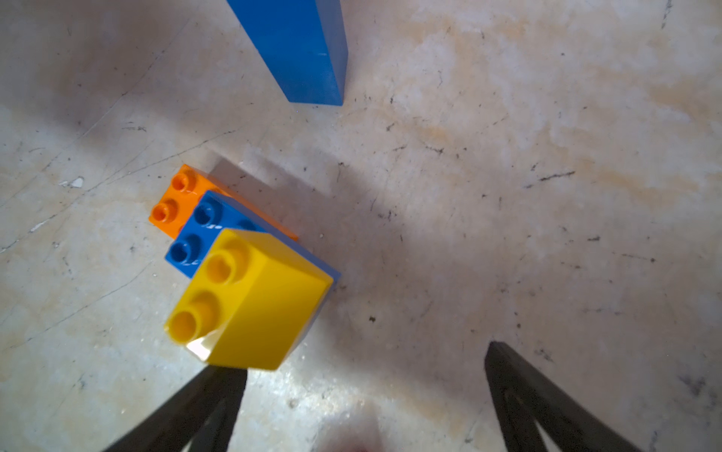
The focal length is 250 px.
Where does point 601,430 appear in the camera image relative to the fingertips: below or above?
Point 601,430 appears below the fingertips in the camera image.

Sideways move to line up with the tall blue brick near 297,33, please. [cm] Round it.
That's 3 cm left.

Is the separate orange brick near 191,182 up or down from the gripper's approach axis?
The gripper should go up.

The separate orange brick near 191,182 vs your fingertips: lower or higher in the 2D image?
In the 2D image, the separate orange brick near 191,182 appears higher than the fingertips.

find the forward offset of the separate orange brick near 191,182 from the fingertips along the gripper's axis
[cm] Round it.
That'd be 6 cm.

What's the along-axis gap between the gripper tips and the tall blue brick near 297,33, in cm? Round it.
6 cm along the approach axis.

